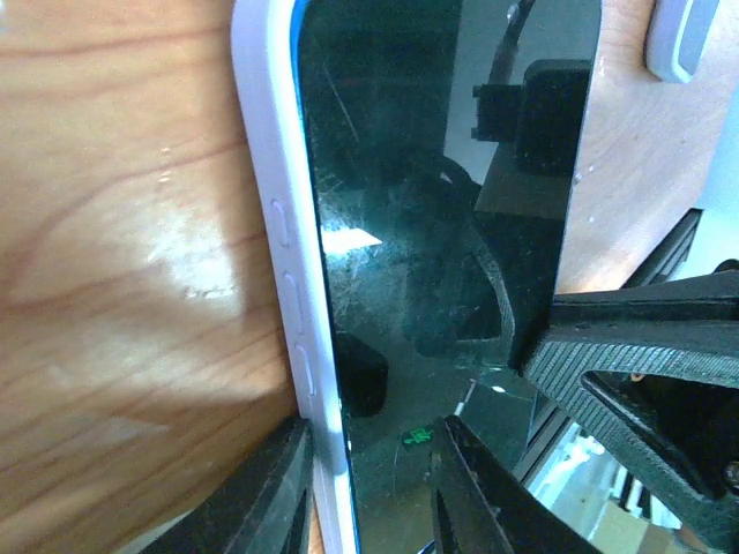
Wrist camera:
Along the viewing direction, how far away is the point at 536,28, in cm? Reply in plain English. In this image, the depth of the point at 536,28 is roughly 8.5 cm.
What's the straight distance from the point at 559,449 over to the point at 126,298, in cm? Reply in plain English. As the crow flies, the point at 559,449 to the point at 126,298 is 31.9 cm.
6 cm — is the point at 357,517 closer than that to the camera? No.
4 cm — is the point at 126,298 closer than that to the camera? No.
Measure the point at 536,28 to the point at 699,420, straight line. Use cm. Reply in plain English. A straight line from the point at 536,28 to the point at 699,420 would be 12.2 cm long.
